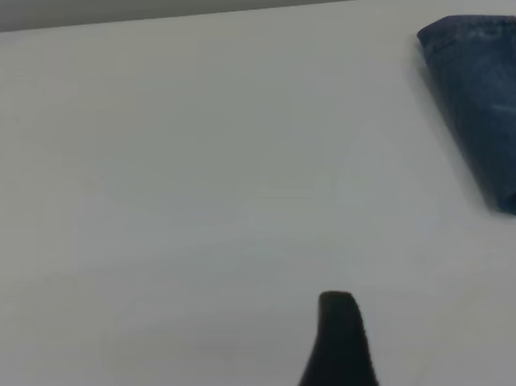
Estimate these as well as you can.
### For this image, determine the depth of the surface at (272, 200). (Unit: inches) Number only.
21.2

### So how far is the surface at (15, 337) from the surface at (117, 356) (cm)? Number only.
8.4

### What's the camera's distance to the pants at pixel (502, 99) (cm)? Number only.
57.4

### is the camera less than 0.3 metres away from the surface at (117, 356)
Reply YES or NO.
NO

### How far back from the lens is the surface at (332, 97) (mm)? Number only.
627

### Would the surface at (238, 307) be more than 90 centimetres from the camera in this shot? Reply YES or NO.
NO

